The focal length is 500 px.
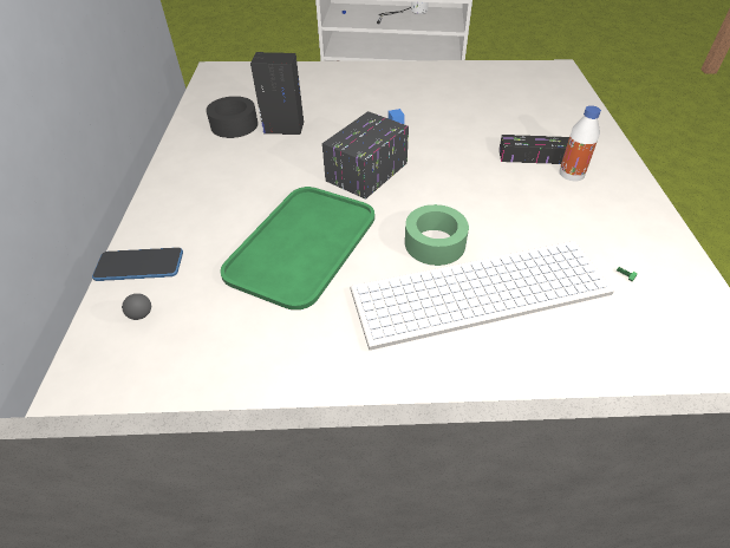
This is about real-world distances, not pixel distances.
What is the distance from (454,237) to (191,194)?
0.56 m

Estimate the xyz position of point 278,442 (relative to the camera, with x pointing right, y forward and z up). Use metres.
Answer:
(-0.078, 0.466, -0.153)

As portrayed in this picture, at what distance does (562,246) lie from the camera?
3.005 ft

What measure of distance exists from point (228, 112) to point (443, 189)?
58.6cm

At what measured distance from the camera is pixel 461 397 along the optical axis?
731 mm

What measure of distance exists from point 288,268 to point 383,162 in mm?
309

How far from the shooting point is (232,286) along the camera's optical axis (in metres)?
0.88

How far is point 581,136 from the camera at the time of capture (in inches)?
39.44

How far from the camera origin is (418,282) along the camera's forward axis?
866mm

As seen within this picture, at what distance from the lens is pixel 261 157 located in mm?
1155

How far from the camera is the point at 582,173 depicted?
3.492ft

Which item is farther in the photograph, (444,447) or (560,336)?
(560,336)

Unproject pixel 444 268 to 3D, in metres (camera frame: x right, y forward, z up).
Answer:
(0.142, 0.888, 0.010)

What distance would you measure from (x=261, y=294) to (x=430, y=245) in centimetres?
30.2

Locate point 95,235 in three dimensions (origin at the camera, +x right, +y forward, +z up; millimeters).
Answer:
(-543, 1043, 78)

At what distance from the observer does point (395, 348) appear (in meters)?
0.79

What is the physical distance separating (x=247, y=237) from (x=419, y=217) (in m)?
0.33

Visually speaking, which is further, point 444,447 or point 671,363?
point 671,363

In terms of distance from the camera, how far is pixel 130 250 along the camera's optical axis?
0.94 metres

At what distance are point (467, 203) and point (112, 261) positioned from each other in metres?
0.68
